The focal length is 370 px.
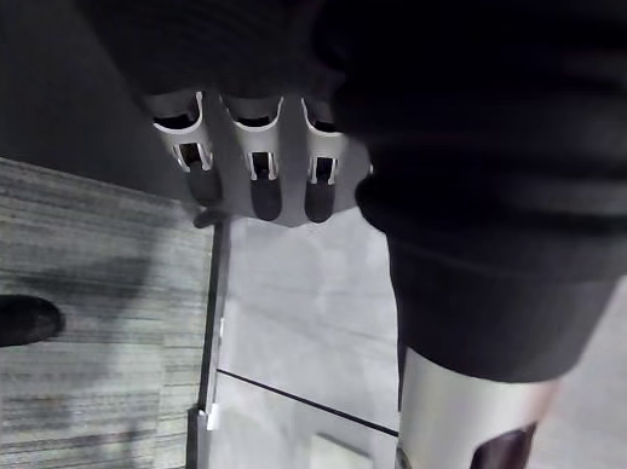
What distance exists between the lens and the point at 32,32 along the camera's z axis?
0.622ft

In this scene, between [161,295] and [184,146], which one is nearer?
[184,146]

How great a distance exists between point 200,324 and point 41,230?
0.284 metres

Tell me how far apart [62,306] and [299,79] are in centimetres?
64.4

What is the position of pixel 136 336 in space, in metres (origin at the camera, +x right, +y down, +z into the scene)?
(-0.299, 0.174, 0.624)

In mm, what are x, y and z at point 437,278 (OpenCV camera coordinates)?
(19, 7, 55)

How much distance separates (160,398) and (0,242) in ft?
1.098

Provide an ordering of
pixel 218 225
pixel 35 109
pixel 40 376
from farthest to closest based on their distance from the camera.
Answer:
1. pixel 218 225
2. pixel 40 376
3. pixel 35 109

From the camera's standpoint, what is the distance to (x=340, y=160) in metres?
0.150

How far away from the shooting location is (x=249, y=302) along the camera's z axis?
22.78 inches

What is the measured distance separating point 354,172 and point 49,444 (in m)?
0.594

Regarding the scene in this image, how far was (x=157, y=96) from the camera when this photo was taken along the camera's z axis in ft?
0.305

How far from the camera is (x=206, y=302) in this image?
70.2 centimetres

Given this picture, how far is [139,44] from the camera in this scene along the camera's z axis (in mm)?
70

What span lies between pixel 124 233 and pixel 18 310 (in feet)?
0.594

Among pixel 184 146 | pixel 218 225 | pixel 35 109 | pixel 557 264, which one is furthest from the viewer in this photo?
pixel 218 225

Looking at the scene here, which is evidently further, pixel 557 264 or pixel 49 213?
pixel 49 213

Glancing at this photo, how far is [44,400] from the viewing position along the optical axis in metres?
0.539

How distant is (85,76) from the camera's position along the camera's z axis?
22.1 cm

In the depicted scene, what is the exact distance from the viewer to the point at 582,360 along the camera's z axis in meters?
0.199

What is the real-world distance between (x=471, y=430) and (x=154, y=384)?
683mm

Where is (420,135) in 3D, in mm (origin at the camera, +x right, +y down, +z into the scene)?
(15, -13, 50)
